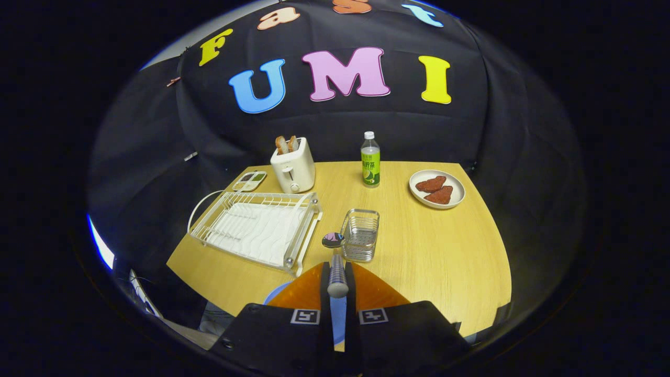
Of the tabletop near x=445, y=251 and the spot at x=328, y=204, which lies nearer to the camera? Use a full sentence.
Depth-wise, of the tabletop near x=445, y=251 and the spot at x=328, y=204, the nearer is the tabletop near x=445, y=251.

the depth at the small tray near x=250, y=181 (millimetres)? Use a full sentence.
From where the picture was taken, the small tray near x=250, y=181 is about 736 millimetres away.

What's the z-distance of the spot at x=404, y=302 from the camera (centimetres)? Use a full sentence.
In camera coordinates, the spot at x=404, y=302 has a depth of 7.4 centimetres.

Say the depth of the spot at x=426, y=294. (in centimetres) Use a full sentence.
Relative to the camera, the spot at x=426, y=294 sits at a depth of 26.6 centimetres.

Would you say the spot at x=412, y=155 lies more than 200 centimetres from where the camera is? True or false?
false

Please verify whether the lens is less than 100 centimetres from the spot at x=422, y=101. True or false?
true

